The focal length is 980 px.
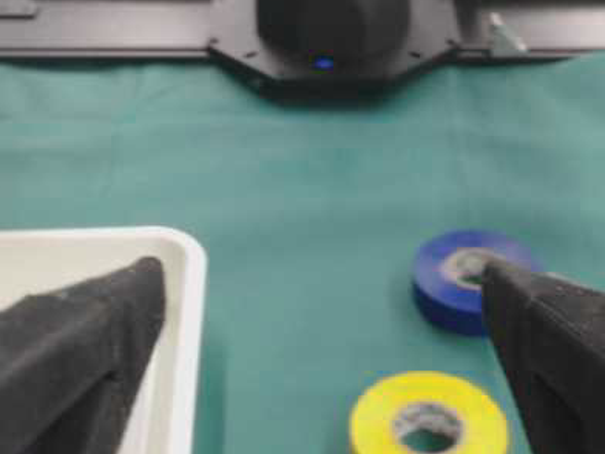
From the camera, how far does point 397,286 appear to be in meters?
0.580

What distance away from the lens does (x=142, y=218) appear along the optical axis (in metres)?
0.636

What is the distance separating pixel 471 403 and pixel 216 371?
137mm

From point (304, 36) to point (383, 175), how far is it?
0.152m

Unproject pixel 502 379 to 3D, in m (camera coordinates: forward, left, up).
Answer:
(0.519, -0.106, -0.081)

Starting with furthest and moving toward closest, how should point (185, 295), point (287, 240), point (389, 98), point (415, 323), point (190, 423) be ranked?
point (389, 98)
point (287, 240)
point (415, 323)
point (185, 295)
point (190, 423)

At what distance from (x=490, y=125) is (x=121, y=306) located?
61.4 cm

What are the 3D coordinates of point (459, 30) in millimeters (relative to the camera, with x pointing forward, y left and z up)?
(806, -129, 162)

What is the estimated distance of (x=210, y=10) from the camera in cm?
82.5

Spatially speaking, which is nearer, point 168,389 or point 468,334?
point 168,389

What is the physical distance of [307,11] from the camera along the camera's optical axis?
74.9 cm

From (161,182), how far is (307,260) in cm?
12.9

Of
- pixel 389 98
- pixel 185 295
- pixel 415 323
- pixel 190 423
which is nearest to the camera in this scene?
pixel 190 423

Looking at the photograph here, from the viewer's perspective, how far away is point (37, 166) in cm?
68.5

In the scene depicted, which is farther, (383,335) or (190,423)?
(383,335)

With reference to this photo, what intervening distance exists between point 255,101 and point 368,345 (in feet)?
0.907

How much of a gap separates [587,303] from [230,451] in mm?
371

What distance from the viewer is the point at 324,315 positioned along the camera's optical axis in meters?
0.560

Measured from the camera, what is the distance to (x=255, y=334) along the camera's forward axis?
54.8cm

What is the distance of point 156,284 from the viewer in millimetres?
159

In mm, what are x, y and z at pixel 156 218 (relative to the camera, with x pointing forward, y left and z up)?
(636, 94, 5)

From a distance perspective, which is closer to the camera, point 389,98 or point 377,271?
point 377,271

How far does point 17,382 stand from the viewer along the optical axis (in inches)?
4.14
